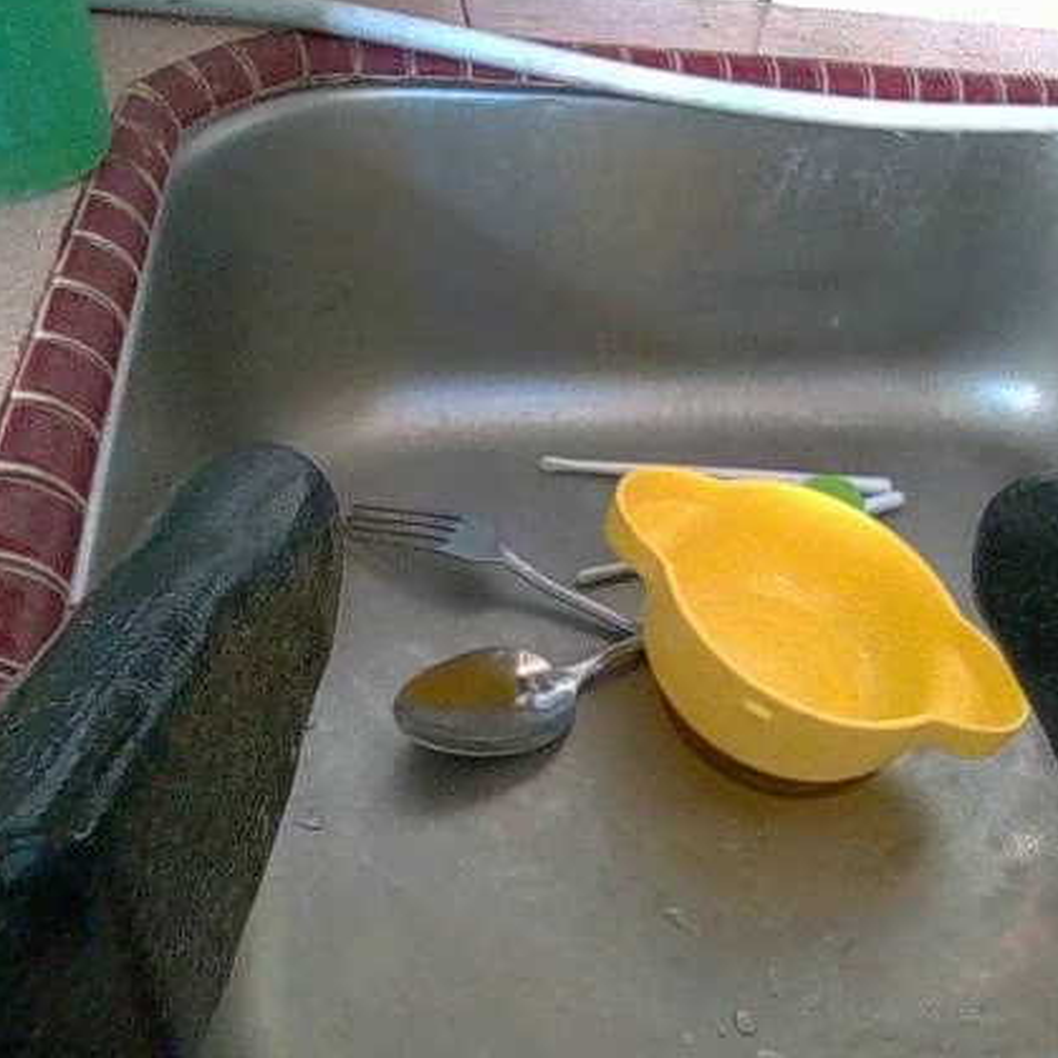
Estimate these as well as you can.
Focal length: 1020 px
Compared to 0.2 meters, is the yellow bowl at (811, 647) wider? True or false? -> False.
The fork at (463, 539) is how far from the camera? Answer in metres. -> 0.375
